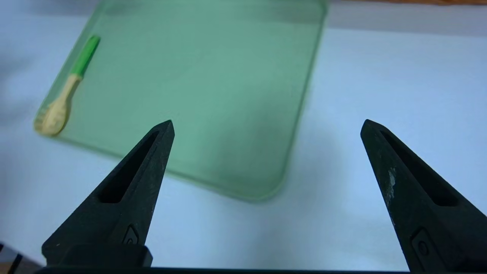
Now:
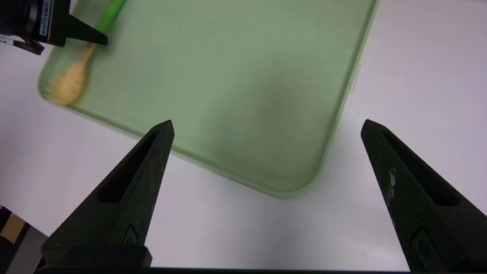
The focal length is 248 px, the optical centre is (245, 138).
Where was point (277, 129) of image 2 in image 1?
[248, 144]
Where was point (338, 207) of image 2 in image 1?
[304, 206]
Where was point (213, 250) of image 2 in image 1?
[198, 257]
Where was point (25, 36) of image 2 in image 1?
moved
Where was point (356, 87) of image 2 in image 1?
[311, 104]
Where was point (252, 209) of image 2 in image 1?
[231, 216]
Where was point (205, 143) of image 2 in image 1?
[187, 162]
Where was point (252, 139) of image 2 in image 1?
[227, 154]
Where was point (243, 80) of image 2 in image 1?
[218, 105]
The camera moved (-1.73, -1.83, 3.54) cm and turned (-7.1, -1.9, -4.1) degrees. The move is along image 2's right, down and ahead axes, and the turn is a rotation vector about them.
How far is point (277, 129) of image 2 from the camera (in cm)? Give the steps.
Match in image 1: (248, 144)
Lens distortion: small
Without the rotation = (248, 144) rotated by (7.1, 1.9, 4.1) degrees = (257, 114)
Parallax in x = 257 − 277 = -20 px
Pixels from centre = 257 − 245 = 12 px
Depth = (focal length × move right − pixels from centre × move ahead) ÷ parallax = (248 × (-1.73) − 12 × 3.54) ÷ (-20) = (-429.04 − 42.48) ÷ (-20) = -471.52 ÷ (-20) = 23.6 cm
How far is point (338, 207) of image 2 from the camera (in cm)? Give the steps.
Match in image 1: (304, 206)
Lens distortion: small
Without the rotation = (304, 206) rotated by (7.1, 1.9, 4.1) degrees = (307, 179)
Parallax in x = 307 − 338 = -31 px
Pixels from centre = 307 − 245 = 62 px
Depth = (focal length × move right − pixels from centre × move ahead) ÷ parallax = (248 × (-1.73) − 62 × 3.54) ÷ (-31) = (-429.04 − 219.48) ÷ (-31) = -648.52 ÷ (-31) = 20.9 cm
